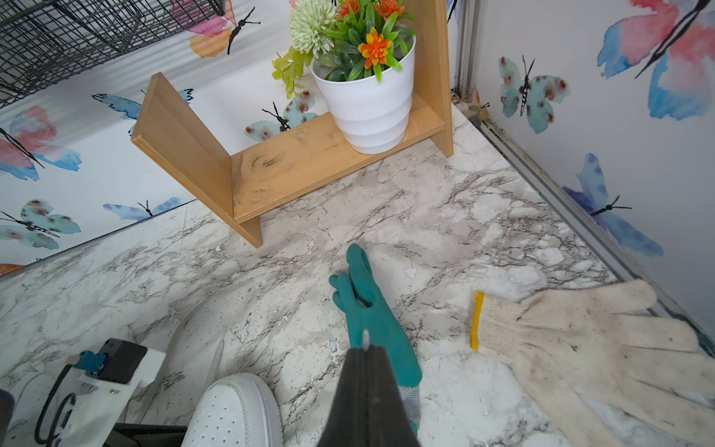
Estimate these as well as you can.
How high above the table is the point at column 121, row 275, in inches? 0 inches
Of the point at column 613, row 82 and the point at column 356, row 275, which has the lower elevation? The point at column 356, row 275
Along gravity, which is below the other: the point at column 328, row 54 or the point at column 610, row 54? The point at column 610, row 54
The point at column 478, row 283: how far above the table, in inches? 0 inches
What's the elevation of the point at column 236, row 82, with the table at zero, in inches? 6 inches
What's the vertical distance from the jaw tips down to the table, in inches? 9 inches
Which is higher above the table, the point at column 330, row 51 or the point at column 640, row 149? The point at column 330, row 51
